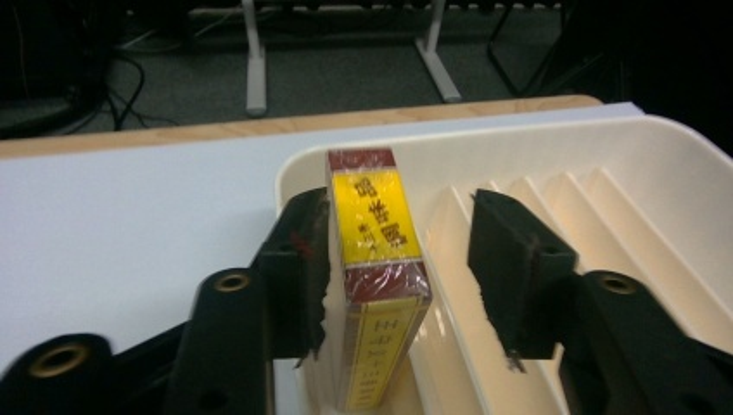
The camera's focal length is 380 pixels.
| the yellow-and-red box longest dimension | 0.084 meters |
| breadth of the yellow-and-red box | 0.022 meters |
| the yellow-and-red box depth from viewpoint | 0.102 meters |
